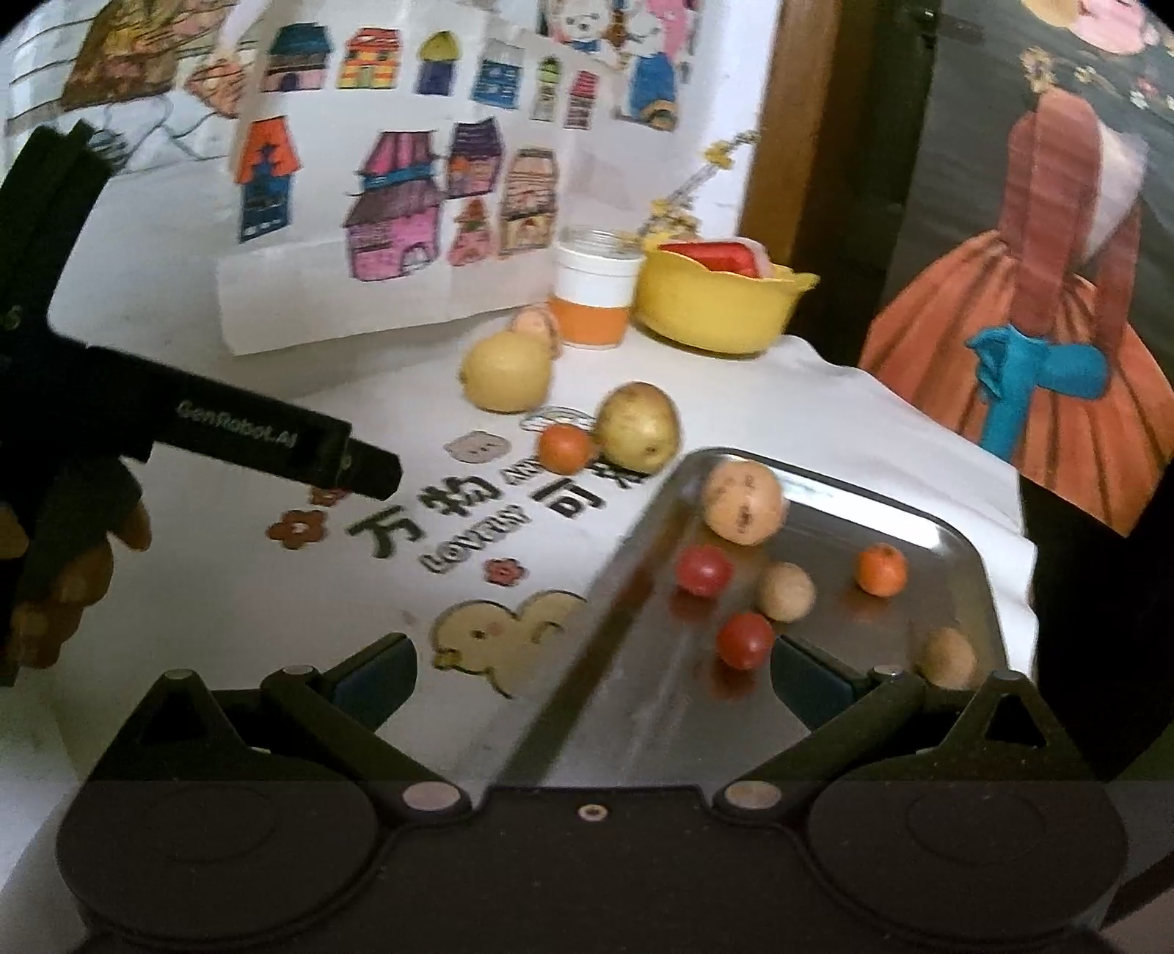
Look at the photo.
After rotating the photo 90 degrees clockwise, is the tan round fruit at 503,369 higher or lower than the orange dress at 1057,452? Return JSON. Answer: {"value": "higher"}
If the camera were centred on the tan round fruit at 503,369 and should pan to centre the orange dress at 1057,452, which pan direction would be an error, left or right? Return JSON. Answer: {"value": "left"}
